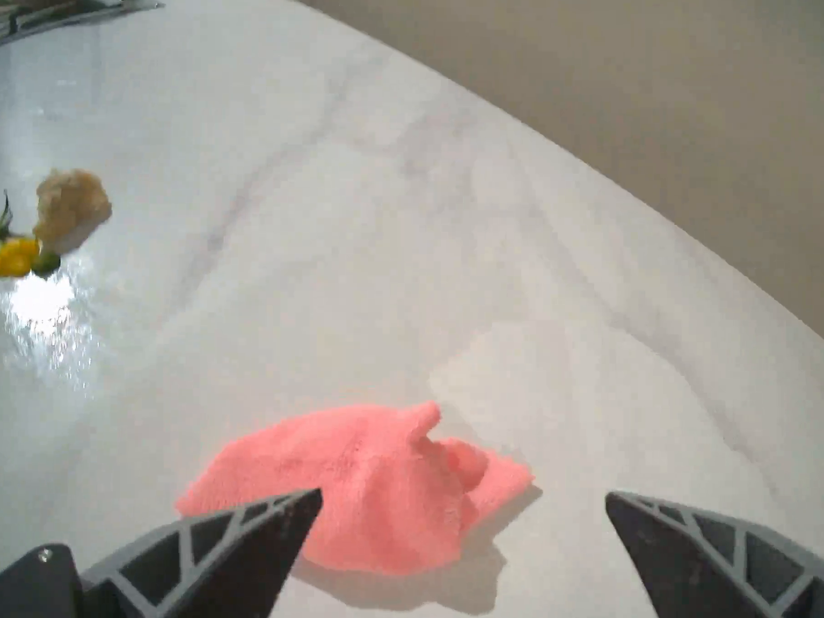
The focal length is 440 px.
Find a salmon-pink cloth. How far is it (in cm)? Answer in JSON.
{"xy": [406, 495], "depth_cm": 20.8}
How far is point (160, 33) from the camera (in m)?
0.508
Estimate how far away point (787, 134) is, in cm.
63.1
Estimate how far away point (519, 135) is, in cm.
64.7
